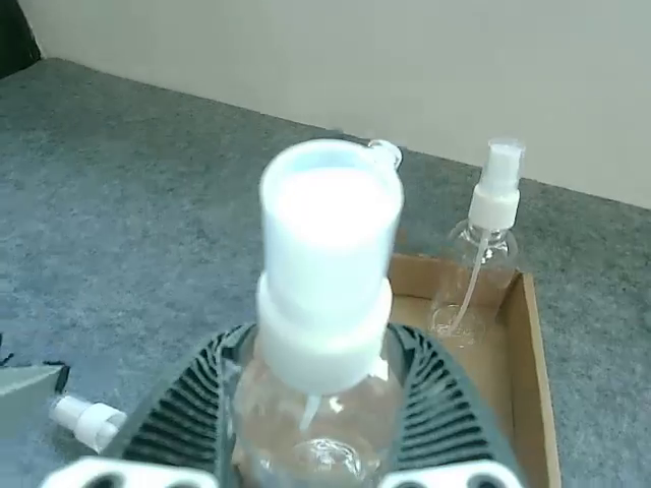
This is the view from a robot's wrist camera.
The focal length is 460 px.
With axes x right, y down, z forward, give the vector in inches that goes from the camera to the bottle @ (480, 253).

(3.1, 0.2, 9.8)

